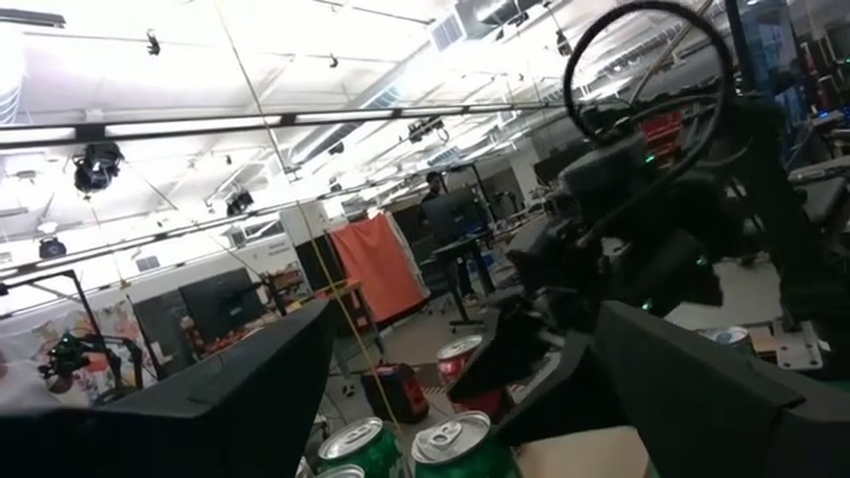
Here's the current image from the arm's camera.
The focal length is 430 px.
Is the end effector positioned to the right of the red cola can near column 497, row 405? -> No.
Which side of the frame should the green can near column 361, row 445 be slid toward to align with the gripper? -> Right.
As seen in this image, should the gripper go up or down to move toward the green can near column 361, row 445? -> Down.
